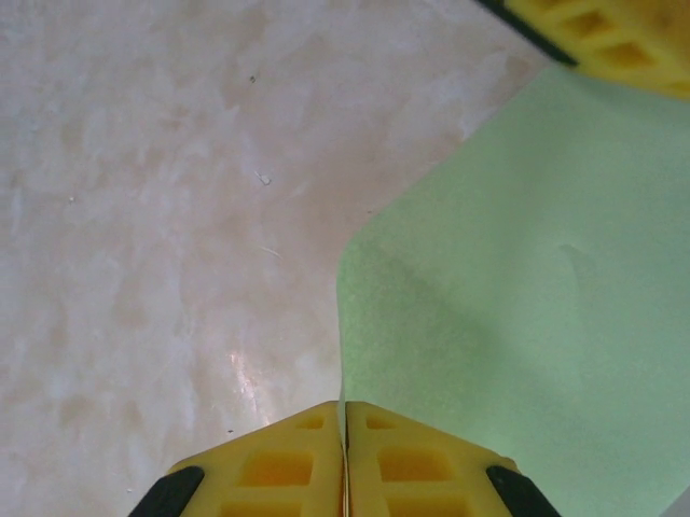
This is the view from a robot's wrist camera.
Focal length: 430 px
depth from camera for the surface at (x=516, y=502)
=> roughly 6 centimeters
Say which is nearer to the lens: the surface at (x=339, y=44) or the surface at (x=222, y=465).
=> the surface at (x=222, y=465)
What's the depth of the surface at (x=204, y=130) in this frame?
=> roughly 19 centimeters
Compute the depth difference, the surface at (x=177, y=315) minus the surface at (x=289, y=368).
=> roughly 2 centimeters
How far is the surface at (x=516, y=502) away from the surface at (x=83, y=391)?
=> roughly 17 centimeters
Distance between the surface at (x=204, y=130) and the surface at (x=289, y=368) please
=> roughly 12 centimeters
